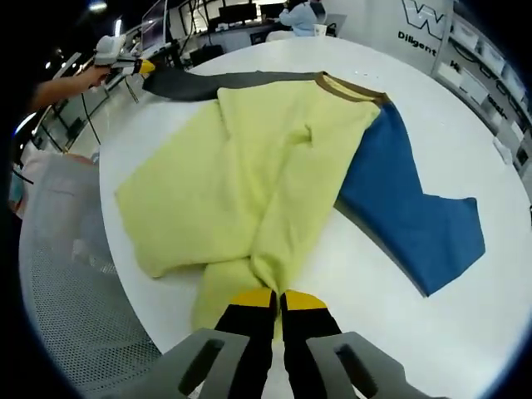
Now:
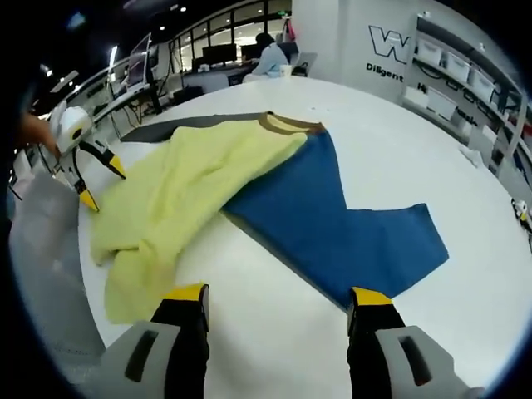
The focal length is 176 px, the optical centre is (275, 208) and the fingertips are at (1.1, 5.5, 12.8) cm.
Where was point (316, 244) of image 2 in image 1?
[404, 228]
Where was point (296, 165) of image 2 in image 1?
[374, 141]
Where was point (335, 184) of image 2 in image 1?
[410, 166]
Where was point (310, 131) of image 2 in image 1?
[376, 101]
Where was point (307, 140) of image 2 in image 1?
[379, 112]
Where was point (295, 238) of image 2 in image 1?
[388, 221]
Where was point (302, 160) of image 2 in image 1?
[377, 136]
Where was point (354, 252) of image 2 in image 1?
[430, 238]
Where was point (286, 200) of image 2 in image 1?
[374, 180]
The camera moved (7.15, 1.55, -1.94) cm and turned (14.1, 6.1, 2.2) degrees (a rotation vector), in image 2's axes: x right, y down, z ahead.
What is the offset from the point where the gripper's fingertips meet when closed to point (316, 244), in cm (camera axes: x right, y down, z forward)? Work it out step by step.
Match in image 1: (404, 228)
Lens distortion: too large to triangulate
Estimated depth ≈ 15.9 cm
Right of the camera ≈ 3.8 cm
Down from the camera ≈ 3.4 cm
Offset = (right, down, depth) − fingertips = (3.8, 3.4, 15.9) − (1.1, 5.5, 12.8) = (2.7, -2.1, 3.1) cm
Between the fingers? no
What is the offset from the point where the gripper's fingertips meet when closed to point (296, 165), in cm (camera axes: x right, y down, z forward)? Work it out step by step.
Match in image 1: (374, 141)
Lens distortion: too large to triangulate
Estimated depth ≈ 22.7 cm
Right of the camera = (x − centre x) × depth ÷ focal length = (296 − 275) × 22.7 ÷ 176 = 2.7 cm
Down from the camera = (y − centre y) × depth ÷ focal length = (165 − 208) × 22.7 ÷ 176 = -5.5 cm
Offset = (right, down, depth) − fingertips = (2.7, -5.5, 22.7) − (1.1, 5.5, 12.8) = (1.6, -11.0, 9.9) cm
Between the fingers? no
